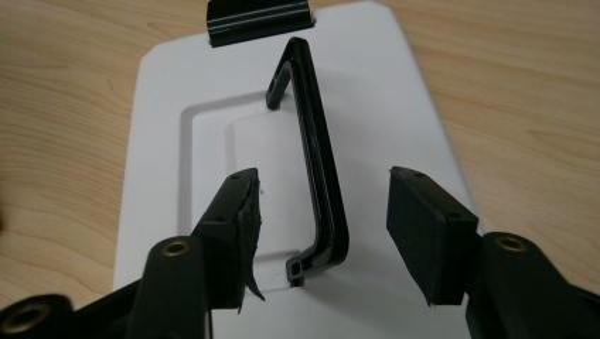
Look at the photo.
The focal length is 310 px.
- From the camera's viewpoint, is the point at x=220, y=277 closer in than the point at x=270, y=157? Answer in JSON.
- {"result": true}
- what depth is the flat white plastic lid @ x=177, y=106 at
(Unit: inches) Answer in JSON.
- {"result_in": 7.4}
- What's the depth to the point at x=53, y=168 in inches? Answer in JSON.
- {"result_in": 8.2}
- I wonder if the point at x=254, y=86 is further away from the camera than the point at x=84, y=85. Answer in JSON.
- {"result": false}
